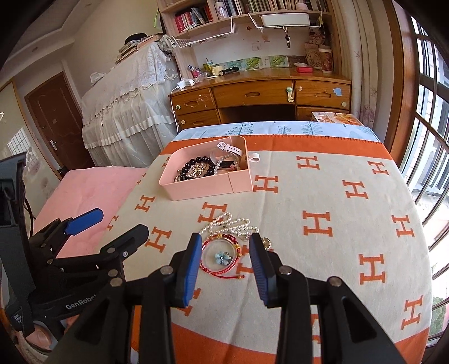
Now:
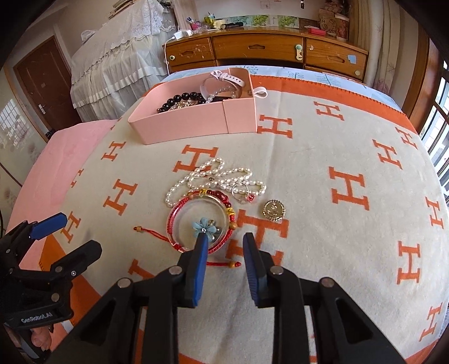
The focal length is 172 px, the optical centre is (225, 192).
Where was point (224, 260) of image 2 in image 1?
[234, 275]
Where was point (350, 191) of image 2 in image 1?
[317, 226]
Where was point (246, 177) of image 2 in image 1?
[246, 224]
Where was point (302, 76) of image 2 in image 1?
[290, 129]
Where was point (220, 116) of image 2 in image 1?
[227, 182]
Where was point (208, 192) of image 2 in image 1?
[223, 235]
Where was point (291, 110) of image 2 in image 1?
[279, 168]
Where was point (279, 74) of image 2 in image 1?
[270, 130]
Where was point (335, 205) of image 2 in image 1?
[305, 236]
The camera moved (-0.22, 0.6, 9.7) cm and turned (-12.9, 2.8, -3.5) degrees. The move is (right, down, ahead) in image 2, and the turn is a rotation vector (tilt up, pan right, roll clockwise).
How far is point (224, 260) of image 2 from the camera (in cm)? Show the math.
Match in image 1: (234, 275)
Lens distortion: too large to triangulate
Depth by eye ≈ 13.1 cm
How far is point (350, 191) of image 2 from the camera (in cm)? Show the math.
Match in image 1: (317, 226)
Lens distortion: too large to triangulate
Depth by eye ≈ 14.0 cm
